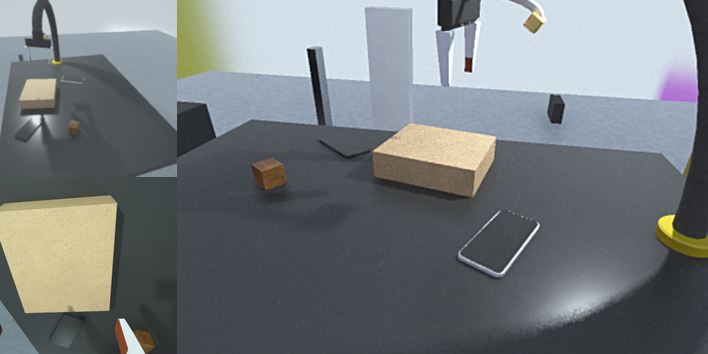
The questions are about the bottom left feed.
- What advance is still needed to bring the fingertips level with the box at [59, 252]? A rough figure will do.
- 15 cm.
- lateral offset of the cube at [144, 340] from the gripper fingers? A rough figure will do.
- 22 cm right.
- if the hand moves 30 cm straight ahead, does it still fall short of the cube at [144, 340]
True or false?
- False.
